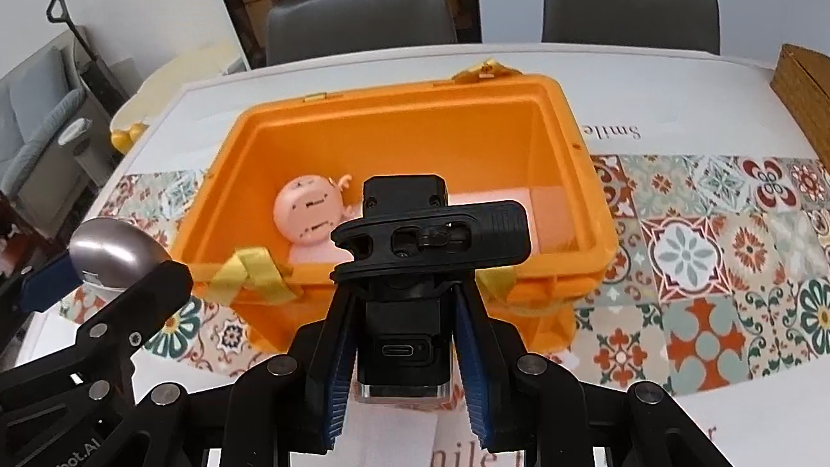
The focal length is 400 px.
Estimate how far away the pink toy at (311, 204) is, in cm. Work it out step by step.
True span ≈ 6.9 cm
Edges: (310, 174), (314, 243)
Span in the image = √((314 - 310)² + (243 - 174)²) = 69 px
Depth = focal length × true span / span in the image = 400 × 6.9 / 69 = 40.0 cm
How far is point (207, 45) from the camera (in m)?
1.618
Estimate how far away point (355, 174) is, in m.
0.395
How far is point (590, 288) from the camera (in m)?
0.211
